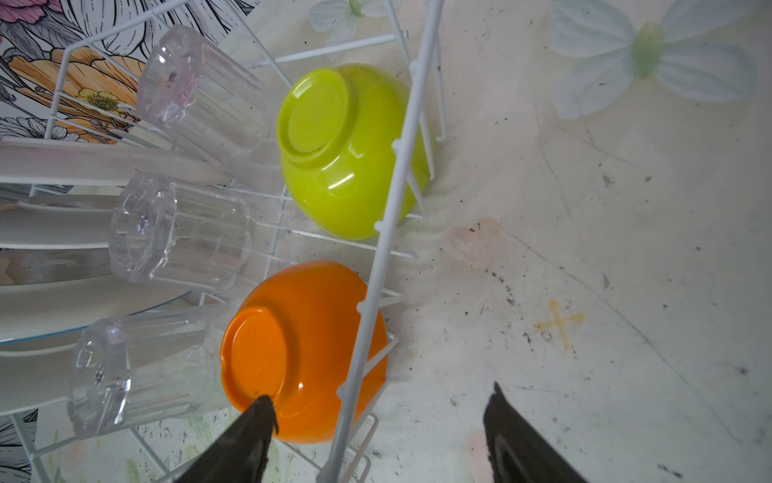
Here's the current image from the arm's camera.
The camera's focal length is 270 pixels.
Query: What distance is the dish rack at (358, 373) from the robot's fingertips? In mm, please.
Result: 22 millimeters
